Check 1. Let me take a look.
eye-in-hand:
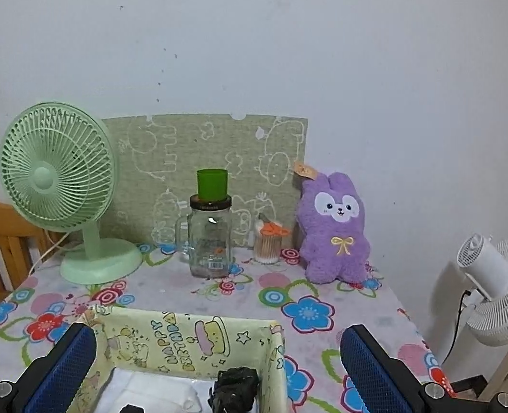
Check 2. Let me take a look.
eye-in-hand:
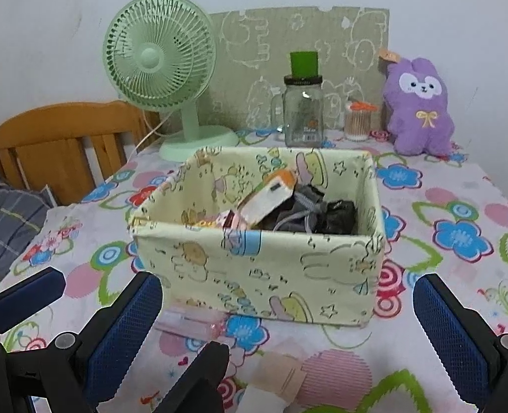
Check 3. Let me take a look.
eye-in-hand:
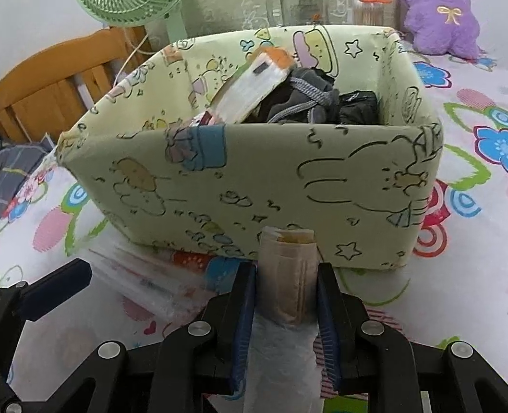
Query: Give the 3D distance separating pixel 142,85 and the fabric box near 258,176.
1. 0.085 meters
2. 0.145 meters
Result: 2.
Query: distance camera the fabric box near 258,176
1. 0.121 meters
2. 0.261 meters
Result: 1.
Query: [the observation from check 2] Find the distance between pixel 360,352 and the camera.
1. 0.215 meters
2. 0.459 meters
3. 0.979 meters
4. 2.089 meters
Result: 1.
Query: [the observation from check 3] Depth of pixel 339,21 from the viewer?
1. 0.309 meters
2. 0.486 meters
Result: 2.
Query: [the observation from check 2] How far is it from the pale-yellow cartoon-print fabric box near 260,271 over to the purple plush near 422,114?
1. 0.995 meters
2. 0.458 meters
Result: 2.
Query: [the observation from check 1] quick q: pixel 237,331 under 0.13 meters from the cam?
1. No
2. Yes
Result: 1.
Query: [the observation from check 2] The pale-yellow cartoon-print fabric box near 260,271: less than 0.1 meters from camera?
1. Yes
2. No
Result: 2.
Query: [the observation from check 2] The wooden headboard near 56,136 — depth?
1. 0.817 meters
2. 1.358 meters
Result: 1.
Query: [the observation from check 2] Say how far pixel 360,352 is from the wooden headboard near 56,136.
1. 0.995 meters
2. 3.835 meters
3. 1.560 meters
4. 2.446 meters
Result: 1.
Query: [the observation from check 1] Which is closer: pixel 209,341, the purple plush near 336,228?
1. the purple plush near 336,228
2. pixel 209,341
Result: 2.
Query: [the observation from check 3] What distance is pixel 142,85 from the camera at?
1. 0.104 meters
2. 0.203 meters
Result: 2.
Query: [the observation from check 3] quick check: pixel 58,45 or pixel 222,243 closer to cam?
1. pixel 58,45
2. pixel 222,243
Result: 2.
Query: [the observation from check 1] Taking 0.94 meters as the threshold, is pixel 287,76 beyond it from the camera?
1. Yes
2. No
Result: 2.
